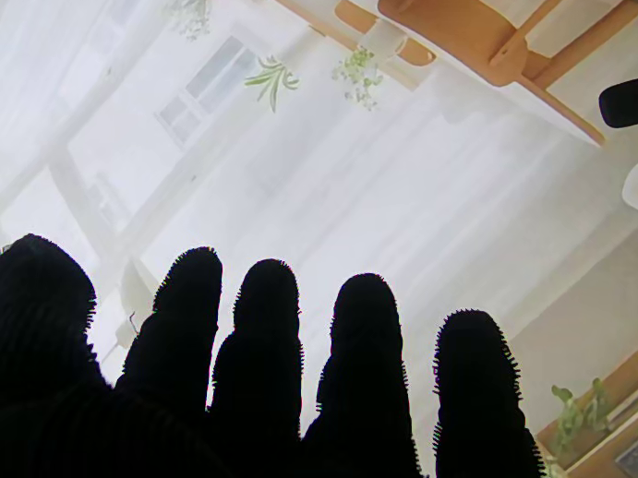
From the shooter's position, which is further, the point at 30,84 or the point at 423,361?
the point at 30,84

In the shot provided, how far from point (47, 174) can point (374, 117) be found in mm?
510

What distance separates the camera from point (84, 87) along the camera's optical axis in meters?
0.741

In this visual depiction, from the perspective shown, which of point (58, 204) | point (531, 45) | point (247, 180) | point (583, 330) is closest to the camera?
point (583, 330)

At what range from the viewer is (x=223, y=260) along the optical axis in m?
0.574

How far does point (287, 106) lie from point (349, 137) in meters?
0.089

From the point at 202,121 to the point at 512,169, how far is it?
1.190 feet

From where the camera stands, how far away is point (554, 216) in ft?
1.538

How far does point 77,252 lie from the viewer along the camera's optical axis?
0.662 meters

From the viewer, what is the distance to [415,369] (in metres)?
0.493

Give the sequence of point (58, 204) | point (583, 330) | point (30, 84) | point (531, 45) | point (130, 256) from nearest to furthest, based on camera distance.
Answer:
point (583, 330)
point (531, 45)
point (130, 256)
point (58, 204)
point (30, 84)

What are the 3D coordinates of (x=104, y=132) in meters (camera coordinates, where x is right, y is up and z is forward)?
(-0.312, 0.155, 0.696)

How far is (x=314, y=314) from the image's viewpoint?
530 millimetres

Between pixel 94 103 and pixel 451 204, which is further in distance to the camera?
pixel 94 103

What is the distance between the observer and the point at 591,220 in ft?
1.508

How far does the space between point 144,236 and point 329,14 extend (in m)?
0.351

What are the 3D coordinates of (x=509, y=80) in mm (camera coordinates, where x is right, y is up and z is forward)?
(175, 148, 492)

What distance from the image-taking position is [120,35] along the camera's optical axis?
722 mm

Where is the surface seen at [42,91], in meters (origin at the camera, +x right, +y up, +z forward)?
(-0.453, 0.241, 0.765)

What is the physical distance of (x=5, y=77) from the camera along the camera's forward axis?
31.01 inches

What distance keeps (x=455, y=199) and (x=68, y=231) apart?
20.27 inches

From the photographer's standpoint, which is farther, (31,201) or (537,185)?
(31,201)

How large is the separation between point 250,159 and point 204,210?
84 mm
